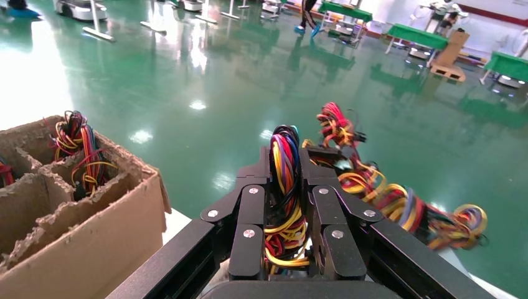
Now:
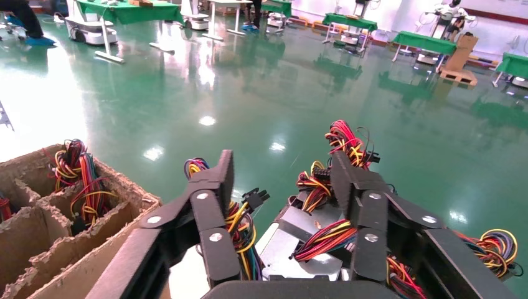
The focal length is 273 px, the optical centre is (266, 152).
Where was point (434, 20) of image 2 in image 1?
[428, 14]
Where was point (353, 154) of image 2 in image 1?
[342, 133]
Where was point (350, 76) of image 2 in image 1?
[343, 67]
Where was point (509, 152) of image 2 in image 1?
[489, 148]
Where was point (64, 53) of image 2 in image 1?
[49, 28]
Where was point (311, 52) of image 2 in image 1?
[305, 40]
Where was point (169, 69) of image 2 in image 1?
[161, 50]
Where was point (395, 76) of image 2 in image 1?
[387, 68]
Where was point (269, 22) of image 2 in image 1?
[264, 6]
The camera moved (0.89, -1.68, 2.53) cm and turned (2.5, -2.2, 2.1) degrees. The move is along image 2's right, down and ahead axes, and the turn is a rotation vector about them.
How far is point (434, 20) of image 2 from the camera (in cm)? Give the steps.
Same point in image 1: (428, 14)
Lens distortion: small
Corrected for the turn = (428, 14) rotated by (-2.5, 2.2, -2.1) degrees = (434, 20)
Disparity in x = 434 − 434 = 0 px, too small to triangulate
Estimated depth ≈ 594.9 cm
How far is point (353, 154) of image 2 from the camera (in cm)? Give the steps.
Same point in image 1: (342, 133)
Lens distortion: small
Corrected for the turn = (342, 133) rotated by (-2.5, 2.2, -2.1) degrees = (353, 142)
Disparity in y = 142 − 154 = -12 px
Pixels from centre = 142 − 152 = -10 px
Depth = (focal length × move down − pixels from centre × move ahead) ÷ disparity = (273 × (-1.68) − (-10) × 2.53) ÷ (-12) = (-458.64 − (-25.3)) ÷ (-12) = -433.34 ÷ (-12) = 36.1 cm
